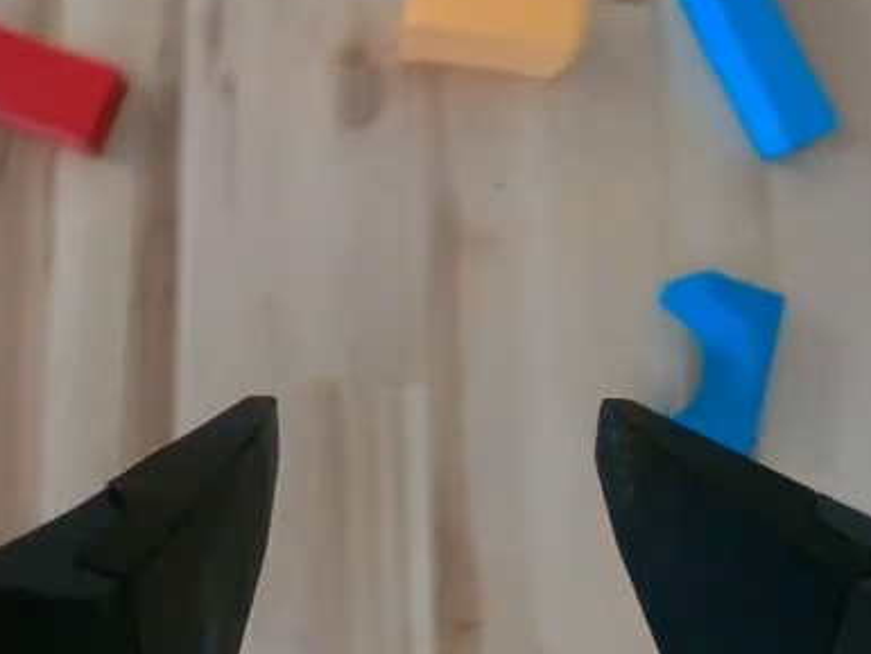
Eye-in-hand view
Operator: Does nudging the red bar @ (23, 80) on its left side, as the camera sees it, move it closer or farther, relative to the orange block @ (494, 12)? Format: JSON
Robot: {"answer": "closer"}
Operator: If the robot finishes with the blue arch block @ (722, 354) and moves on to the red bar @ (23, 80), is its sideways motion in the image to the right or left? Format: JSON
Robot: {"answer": "left"}
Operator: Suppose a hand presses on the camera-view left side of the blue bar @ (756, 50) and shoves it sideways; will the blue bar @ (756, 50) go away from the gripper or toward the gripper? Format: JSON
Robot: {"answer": "away from the gripper"}
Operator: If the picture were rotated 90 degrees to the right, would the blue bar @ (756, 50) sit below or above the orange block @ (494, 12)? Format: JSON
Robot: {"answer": "below"}
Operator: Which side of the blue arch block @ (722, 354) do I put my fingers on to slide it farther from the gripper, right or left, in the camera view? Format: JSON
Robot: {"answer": "left"}
